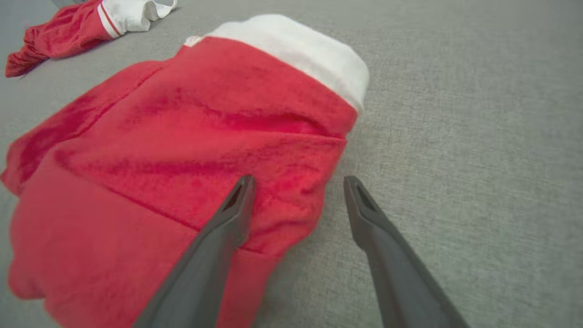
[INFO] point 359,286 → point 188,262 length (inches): 3
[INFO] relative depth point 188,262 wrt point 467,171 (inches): -2
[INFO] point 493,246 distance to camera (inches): 4
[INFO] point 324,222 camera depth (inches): 5
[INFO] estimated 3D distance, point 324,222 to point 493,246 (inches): 3
